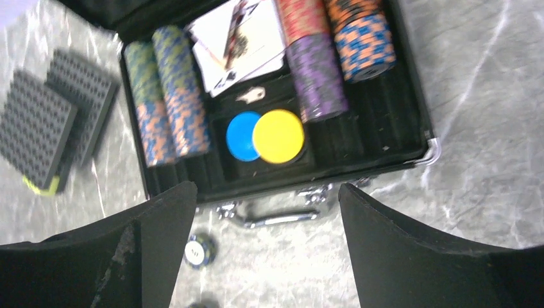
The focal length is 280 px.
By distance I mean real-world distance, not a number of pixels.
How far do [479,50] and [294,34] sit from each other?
0.149m

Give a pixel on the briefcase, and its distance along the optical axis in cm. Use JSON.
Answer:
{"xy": [391, 122], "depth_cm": 23.1}

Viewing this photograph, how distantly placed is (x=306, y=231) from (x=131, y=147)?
0.260m

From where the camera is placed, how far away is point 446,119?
0.757 feet

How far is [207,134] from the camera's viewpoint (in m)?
0.293

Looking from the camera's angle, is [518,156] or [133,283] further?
[518,156]

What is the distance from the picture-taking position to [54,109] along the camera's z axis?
0.365 metres

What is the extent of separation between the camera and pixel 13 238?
50.2cm

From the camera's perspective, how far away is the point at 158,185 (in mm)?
331

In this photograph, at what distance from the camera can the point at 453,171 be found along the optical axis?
0.230m

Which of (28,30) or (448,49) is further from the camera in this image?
(28,30)

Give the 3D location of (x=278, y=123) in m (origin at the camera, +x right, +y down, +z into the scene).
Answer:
(0.002, -0.028, 0.266)

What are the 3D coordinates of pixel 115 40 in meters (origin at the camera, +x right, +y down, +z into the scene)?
(-0.222, -0.154, 0.378)

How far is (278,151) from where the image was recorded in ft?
0.875

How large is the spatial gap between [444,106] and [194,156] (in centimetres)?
24.9

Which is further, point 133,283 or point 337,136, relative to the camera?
point 337,136

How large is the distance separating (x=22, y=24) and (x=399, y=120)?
0.605 metres

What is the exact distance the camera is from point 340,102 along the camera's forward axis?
0.743ft
